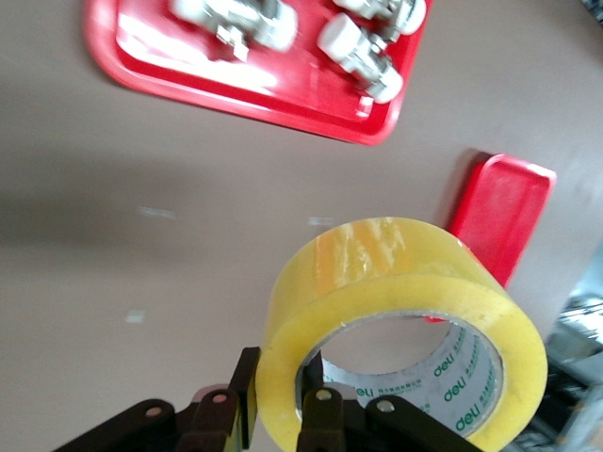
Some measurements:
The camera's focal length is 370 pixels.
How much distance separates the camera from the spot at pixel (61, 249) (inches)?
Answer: The depth of the spot at pixel (61, 249) is 13.6 inches.
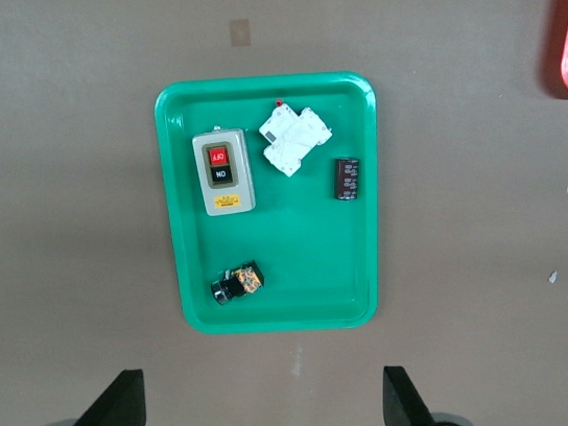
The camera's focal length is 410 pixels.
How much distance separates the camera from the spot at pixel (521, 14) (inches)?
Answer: The depth of the spot at pixel (521, 14) is 18.3 inches.
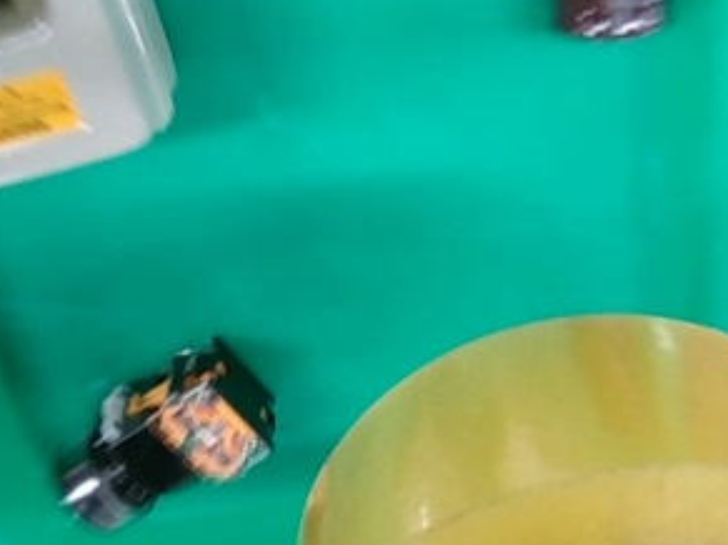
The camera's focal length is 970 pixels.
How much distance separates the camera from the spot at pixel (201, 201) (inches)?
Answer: The depth of the spot at pixel (201, 201) is 11.4 inches.
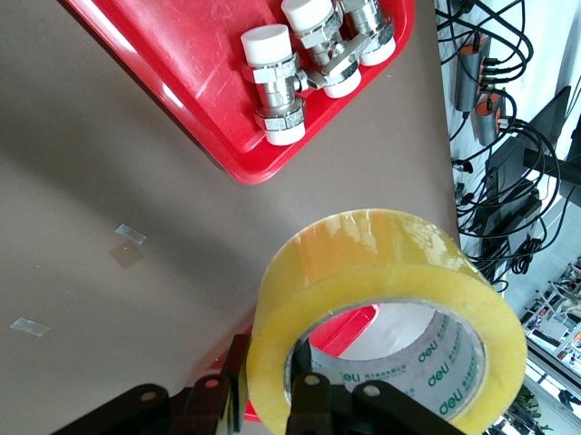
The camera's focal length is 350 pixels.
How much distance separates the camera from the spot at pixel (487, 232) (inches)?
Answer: The depth of the spot at pixel (487, 232) is 32.9 inches.
